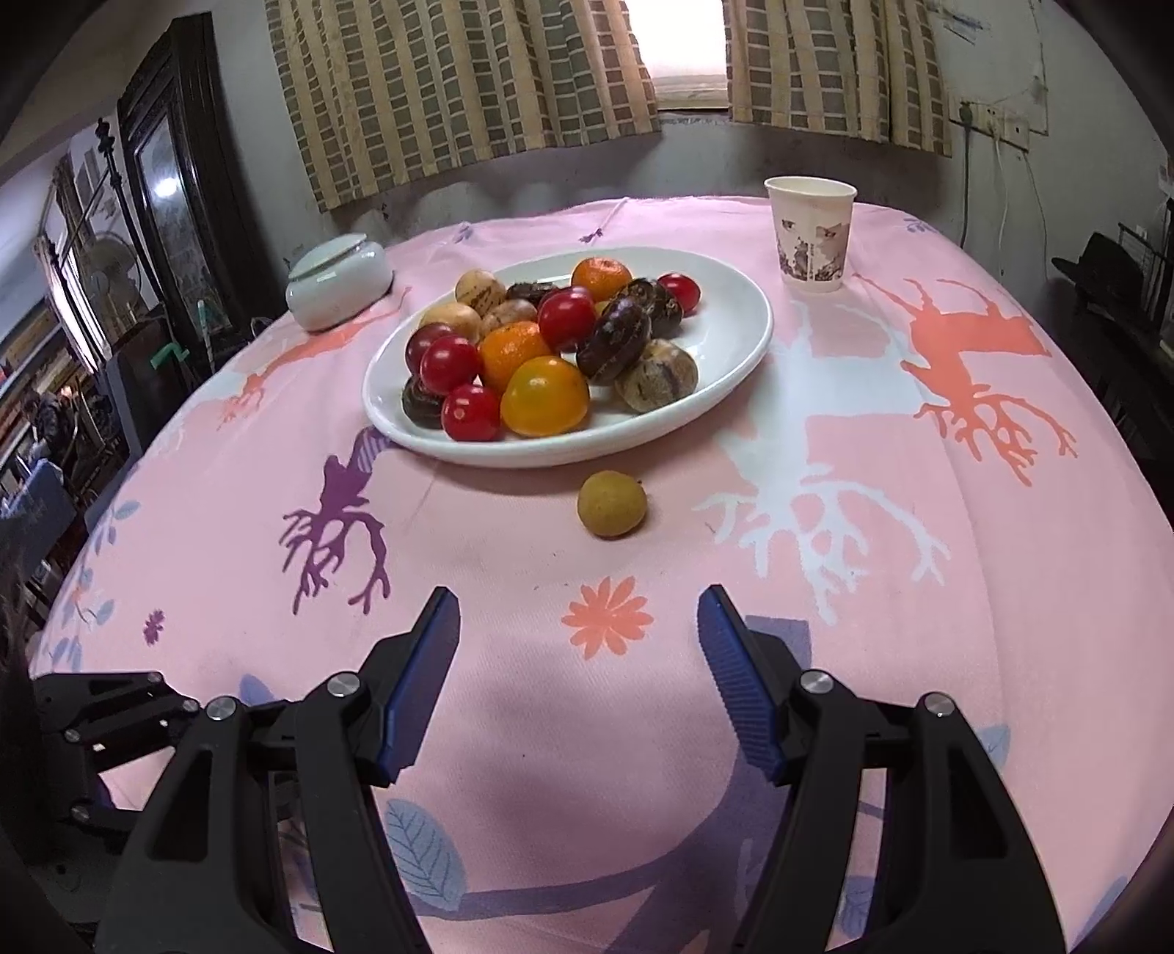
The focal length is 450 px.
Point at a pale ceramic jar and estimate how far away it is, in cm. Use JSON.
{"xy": [340, 276], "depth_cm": 41.6}
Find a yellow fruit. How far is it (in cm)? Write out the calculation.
Pixel: (613, 501)
Endpoints: (577, 504), (646, 504)
Size in the image = 646 - 577 = 69 px
True size ≈ 2.7 cm
Distance from the camera = focal length * true size / size in the image = 450 * 2.7 / 69 = 17.6 cm
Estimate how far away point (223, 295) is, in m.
1.03
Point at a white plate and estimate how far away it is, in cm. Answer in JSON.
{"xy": [727, 332], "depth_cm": 25.7}
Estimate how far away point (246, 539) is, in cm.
22.7
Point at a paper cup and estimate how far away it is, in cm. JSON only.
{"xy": [813, 210], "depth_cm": 24.3}
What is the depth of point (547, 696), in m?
0.14
